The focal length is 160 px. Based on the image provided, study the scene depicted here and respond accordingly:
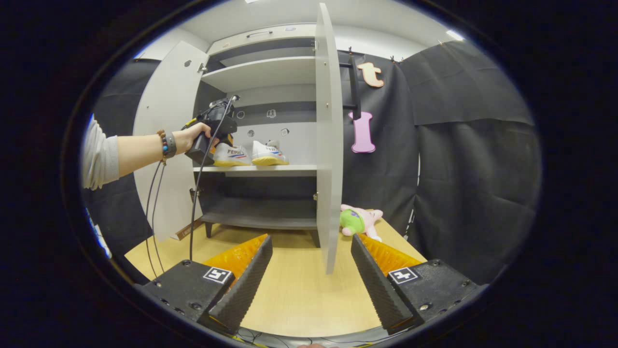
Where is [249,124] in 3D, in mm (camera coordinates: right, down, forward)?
(-298, -297, 684)

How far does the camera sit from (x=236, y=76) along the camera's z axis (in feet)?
1.552

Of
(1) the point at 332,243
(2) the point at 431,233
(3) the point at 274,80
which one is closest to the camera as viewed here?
(1) the point at 332,243

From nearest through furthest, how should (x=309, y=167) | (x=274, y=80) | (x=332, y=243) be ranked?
(x=332, y=243)
(x=309, y=167)
(x=274, y=80)

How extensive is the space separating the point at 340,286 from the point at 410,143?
1.067 meters

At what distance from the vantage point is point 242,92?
64.3cm

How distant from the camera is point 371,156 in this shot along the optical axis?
95.0 centimetres

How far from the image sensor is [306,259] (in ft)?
1.442

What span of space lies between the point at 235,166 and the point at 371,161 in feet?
2.674

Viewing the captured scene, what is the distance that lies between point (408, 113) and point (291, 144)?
0.903 m

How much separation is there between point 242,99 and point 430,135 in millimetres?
1176

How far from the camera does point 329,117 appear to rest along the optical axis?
0.706 ft

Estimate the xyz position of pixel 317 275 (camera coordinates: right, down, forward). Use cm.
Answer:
(2.3, 32.2, 36.2)

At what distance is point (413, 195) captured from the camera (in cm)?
100.9

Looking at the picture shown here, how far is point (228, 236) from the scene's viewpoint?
0.541 metres

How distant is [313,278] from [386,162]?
90.5 centimetres

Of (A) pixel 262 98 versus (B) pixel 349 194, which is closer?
(A) pixel 262 98

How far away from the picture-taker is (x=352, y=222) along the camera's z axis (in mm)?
656

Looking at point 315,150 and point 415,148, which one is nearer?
point 315,150

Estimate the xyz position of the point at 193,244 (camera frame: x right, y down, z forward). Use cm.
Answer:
(-47.1, 30.9, 43.2)

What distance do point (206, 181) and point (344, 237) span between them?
62.5 cm

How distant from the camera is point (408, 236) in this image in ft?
3.556

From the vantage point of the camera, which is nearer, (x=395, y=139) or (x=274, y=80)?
(x=274, y=80)
